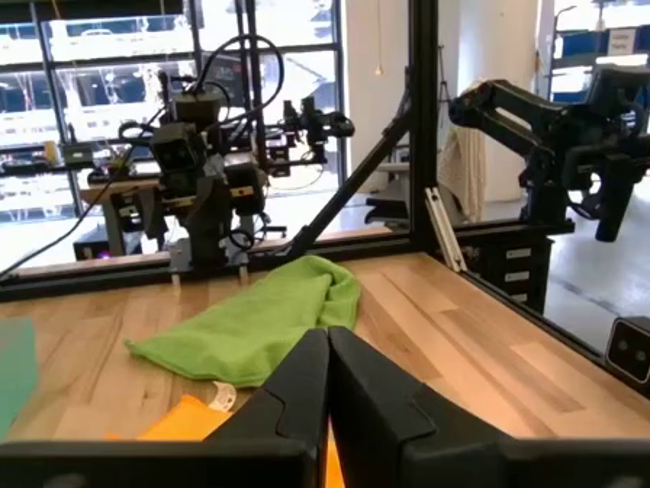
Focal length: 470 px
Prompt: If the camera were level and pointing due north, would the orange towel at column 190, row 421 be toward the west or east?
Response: West.

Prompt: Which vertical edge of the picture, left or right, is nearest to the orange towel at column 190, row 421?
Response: Left.

